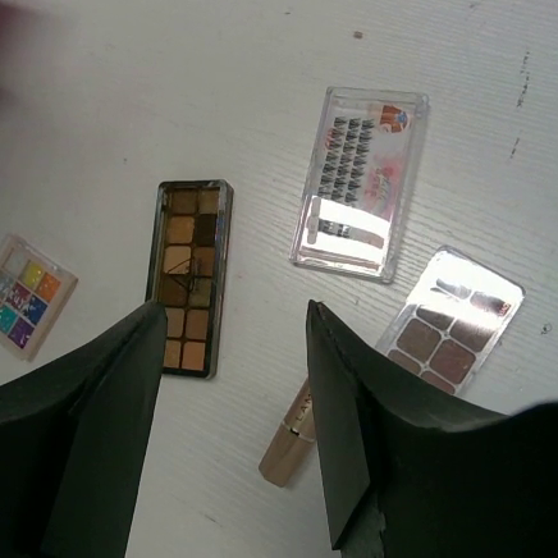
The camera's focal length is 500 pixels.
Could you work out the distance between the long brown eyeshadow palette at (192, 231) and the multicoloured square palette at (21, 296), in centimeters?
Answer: 14.5
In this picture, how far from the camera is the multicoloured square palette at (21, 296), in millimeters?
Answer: 374
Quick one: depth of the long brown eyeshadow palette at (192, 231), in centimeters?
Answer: 34.0
